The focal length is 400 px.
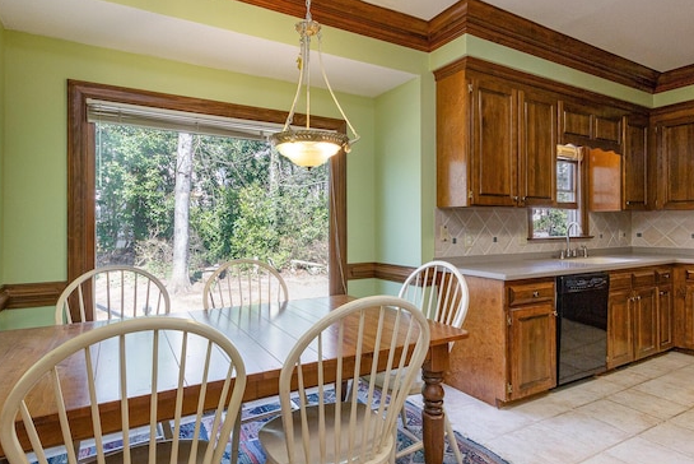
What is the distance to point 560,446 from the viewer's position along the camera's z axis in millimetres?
2221

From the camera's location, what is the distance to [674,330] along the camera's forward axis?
3.76 meters

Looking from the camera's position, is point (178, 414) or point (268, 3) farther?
point (268, 3)

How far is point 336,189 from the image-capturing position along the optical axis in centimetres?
318

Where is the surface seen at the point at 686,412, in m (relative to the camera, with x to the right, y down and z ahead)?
(2.13, 1.13, 2.62)

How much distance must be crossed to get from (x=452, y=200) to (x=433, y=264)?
0.78 meters

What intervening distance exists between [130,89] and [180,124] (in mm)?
342

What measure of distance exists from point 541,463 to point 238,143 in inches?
104

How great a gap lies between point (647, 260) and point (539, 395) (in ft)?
5.22

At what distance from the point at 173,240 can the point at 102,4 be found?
1398mm

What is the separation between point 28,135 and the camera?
213cm

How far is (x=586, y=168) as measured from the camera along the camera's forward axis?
156 inches

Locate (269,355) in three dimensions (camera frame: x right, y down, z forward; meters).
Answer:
(-0.28, 0.44, 1.41)

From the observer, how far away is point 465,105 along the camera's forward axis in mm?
2811

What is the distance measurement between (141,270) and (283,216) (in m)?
1.20

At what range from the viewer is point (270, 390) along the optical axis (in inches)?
51.4

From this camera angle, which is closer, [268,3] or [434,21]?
[268,3]

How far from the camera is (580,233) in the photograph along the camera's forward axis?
4046 mm

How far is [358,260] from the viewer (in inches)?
129

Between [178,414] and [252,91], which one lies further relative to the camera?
[252,91]

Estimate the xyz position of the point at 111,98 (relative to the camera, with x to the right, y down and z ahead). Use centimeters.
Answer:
(-143, -80, 232)

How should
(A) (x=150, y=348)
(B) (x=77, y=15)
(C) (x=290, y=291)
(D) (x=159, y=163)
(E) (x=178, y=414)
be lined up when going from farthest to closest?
(C) (x=290, y=291) > (D) (x=159, y=163) > (B) (x=77, y=15) > (A) (x=150, y=348) > (E) (x=178, y=414)

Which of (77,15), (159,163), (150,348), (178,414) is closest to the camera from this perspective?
(178,414)
